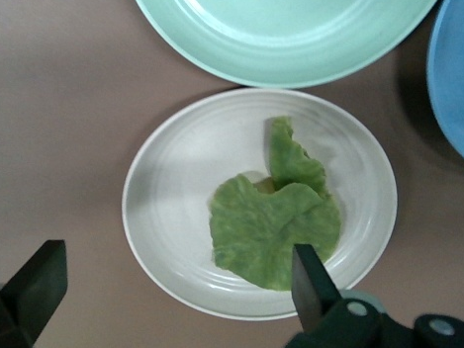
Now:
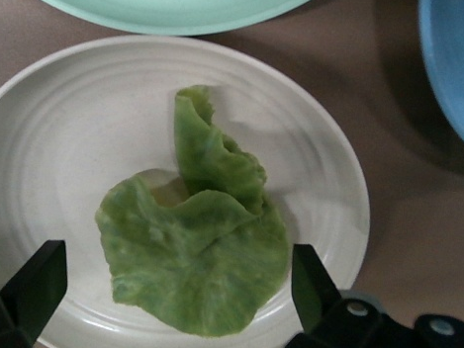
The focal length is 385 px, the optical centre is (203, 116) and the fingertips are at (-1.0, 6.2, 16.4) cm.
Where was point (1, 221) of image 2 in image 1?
[143, 208]
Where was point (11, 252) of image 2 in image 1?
[147, 229]
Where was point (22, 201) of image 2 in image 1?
[157, 194]
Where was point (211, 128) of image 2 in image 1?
[293, 143]
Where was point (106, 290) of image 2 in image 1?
[208, 257]
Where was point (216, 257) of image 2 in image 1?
[289, 232]
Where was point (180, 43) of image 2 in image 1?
[278, 92]
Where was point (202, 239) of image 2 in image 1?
[285, 217]
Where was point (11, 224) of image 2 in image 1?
[148, 210]
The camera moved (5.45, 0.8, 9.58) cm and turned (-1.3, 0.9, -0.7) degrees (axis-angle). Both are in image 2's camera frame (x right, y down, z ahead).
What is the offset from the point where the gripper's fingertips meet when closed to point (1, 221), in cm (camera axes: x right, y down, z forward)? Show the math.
In image 1: (143, 208)
Lens distortion: small
Without the rotation = (143, 208) rotated by (1.3, -0.9, 0.7) degrees = (136, 198)
Disparity in x = 136 - 1 = 135 px
Pixels from centre = 136 - 203 = -67 px
Depth = (focal length * move right - pixels from centre * move ahead) / disparity = (385 * 5.45 - (-67) * 9.58) / 135 = (2098.25 - (-641.86)) / 135 = 2740.11 / 135 = 20.3 cm
Right of the camera ~ -10.8 cm
Down from the camera ~ 5.6 cm
From the fingertips = (right, down, depth) - fingertips = (-10.8, 5.6, 20.3) - (-1.0, 6.2, 16.4) = (-9.8, -0.6, 3.9) cm
Between the fingers? no
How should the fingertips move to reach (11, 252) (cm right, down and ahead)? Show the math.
In image 1: (147, 229)
Lens distortion: small
Without the rotation = (147, 229) rotated by (1.3, -0.9, 0.7) degrees = (140, 219)
Disparity in x = 140 - 11 = 129 px
Pixels from centre = 140 - 203 = -63 px
Depth = (focal length * move right - pixels from centre * move ahead) / disparity = (385 * 5.45 - (-63) * 9.58) / 129 = (2098.25 - (-603.54)) / 129 = 2701.79 / 129 = 20.9 cm
Right of the camera ~ -10.6 cm
Down from the camera ~ 7.5 cm
From the fingertips = (right, down, depth) - fingertips = (-10.6, 7.5, 20.9) - (-1.0, 6.2, 16.4) = (-9.6, 1.3, 4.5) cm
Between the fingers? no
